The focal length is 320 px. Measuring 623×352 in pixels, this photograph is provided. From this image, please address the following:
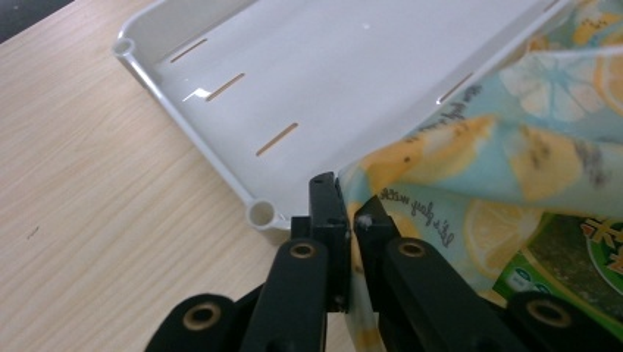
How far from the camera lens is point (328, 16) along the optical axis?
0.26 m

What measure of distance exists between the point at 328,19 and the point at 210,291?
217 mm

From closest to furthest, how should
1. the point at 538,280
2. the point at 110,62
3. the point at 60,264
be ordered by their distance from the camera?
the point at 538,280
the point at 60,264
the point at 110,62

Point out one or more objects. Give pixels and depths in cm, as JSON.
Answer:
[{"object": "tray", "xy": [294, 81], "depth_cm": 23.1}, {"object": "green packet", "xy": [581, 257], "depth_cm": 14.8}]

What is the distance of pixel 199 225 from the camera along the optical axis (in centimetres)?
19.4

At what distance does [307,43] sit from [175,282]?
191 mm

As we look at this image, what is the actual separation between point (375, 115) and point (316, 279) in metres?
0.17

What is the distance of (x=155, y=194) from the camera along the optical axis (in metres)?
0.21

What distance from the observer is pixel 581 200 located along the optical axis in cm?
13.1

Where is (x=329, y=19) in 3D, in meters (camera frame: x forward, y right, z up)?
(0.255, 0.014, 0.126)

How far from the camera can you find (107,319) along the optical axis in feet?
0.57

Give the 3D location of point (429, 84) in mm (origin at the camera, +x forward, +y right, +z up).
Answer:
(220, 82, 64)

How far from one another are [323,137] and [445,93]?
0.09 metres

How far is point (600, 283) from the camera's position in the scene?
0.14m

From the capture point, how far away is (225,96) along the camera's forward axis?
0.756 feet

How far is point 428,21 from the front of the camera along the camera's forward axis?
245 mm

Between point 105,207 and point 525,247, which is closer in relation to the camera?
point 525,247
